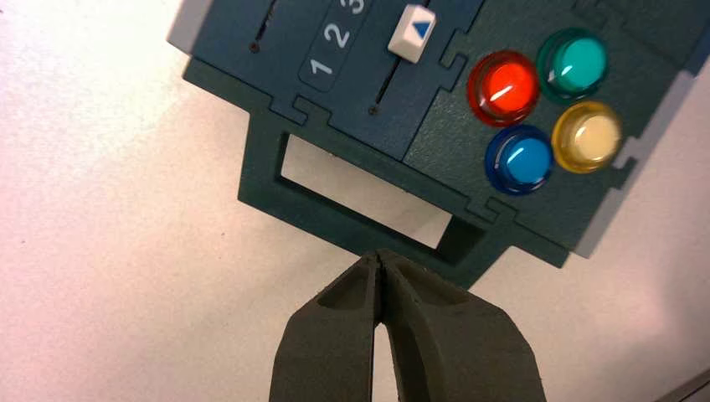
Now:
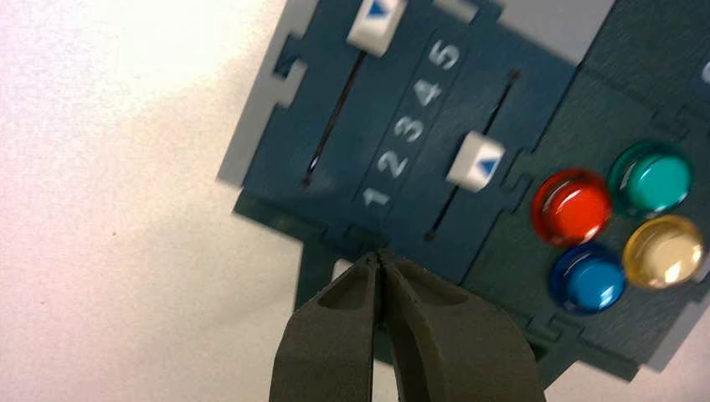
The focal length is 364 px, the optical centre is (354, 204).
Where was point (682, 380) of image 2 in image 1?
[593, 331]
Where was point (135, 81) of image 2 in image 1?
[24, 93]
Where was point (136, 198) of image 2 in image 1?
[40, 206]
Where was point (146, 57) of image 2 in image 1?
[33, 69]
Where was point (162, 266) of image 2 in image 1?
[75, 271]
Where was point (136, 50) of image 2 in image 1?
[20, 63]
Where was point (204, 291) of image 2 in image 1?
[120, 291]
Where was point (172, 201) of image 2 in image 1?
[76, 206]
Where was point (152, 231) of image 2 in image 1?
[61, 238]
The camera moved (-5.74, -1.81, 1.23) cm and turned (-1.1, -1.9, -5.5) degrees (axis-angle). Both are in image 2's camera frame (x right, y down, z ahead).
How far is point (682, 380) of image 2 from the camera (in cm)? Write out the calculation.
Same point in image 1: (593, 331)
Lens distortion: small
Corrected for the turn = (593, 331) rotated by (1.1, 1.9, 5.5) degrees = (596, 349)
Shift in x = 596 − 682 = -86 px
Pixels from centre = 596 − 354 = 242 px
Depth = (focal length × move right − pixels from centre × move ahead) / shift = (364 × (-5.74) − 242 × 1.23) / (-86) = (-2089.36 − 297.66) / (-86) = -2387.02 / (-86) = 27.8 cm
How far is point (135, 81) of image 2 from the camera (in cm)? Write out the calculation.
Same point in image 1: (24, 93)
Lens distortion: small
Corrected for the turn = (24, 93) rotated by (1.1, 1.9, 5.5) degrees = (55, 59)
Shift in x = 55 − 135 = -80 px
Pixels from centre = 55 − 354 = -299 px
Depth = (focal length × move right − pixels from centre × move ahead) / shift = (364 × (-5.74) − (-299) × 1.23) / (-80) = (-2089.36 − (-367.77)) / (-80) = -1721.59 / (-80) = 21.5 cm
